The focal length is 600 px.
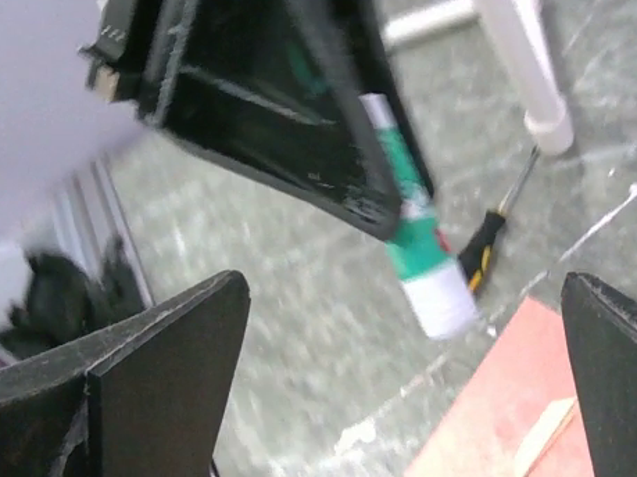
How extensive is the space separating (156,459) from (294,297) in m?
0.470

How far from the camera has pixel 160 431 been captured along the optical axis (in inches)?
4.34

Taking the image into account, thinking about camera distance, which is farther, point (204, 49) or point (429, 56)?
point (429, 56)

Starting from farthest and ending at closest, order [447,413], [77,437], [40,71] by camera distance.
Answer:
1. [40,71]
2. [447,413]
3. [77,437]

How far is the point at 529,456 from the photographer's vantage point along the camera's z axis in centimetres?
40.3

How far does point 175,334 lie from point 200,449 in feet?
0.090

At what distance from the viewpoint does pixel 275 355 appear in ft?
1.843

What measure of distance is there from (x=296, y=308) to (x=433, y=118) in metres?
0.226

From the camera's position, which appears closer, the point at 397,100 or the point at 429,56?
the point at 397,100

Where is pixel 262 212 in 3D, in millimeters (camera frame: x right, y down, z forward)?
(-55, -27, 650)

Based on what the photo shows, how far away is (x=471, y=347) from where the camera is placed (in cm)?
46.4

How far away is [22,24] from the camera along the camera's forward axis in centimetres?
70.5

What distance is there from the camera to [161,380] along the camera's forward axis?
111 mm

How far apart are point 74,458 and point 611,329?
8.7 cm

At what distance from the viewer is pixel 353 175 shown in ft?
0.603

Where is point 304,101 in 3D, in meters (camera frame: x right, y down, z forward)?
(-0.004, -0.041, 0.184)

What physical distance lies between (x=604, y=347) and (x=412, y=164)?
0.102m

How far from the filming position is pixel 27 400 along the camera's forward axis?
0.080 m

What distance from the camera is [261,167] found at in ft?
0.639

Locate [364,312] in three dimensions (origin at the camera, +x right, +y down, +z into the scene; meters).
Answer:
(0.041, 0.064, 0.530)

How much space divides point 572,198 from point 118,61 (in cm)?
38.7

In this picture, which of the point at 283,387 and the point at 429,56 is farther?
the point at 429,56

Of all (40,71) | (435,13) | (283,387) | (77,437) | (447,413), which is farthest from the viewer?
(40,71)
